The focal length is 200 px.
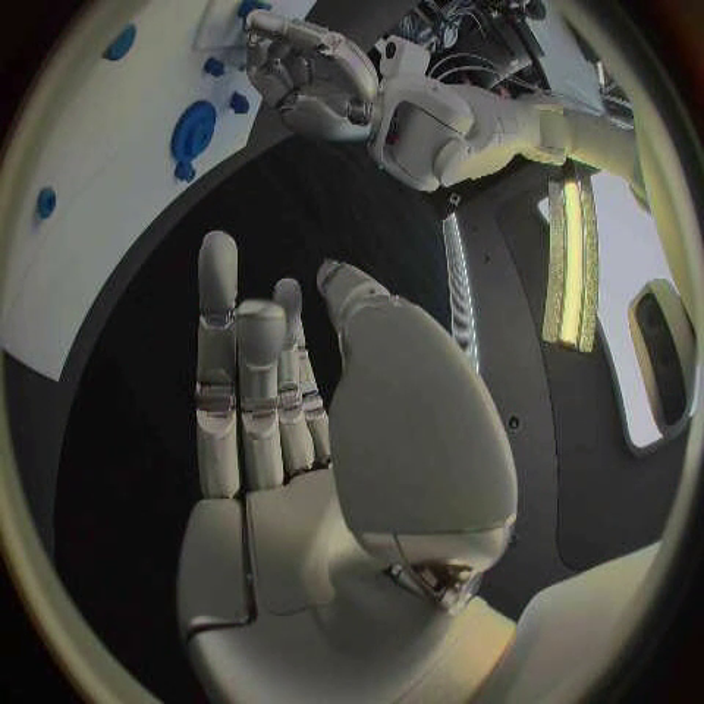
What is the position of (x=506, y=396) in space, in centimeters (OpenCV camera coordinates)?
(105.6, 24.1, 104.5)

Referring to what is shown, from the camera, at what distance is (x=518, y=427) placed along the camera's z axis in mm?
922

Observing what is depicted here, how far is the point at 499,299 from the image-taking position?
4.321 ft

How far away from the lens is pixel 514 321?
1164mm

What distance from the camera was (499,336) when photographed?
4.024 feet

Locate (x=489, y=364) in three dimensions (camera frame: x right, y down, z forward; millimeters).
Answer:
(1034, 75, 1224)

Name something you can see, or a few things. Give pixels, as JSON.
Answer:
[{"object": "knob", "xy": [194, 135]}]

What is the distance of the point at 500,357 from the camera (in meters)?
1.17

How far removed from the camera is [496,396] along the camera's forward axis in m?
1.10

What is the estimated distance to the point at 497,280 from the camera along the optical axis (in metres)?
1.38

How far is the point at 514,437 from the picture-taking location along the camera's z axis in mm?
921
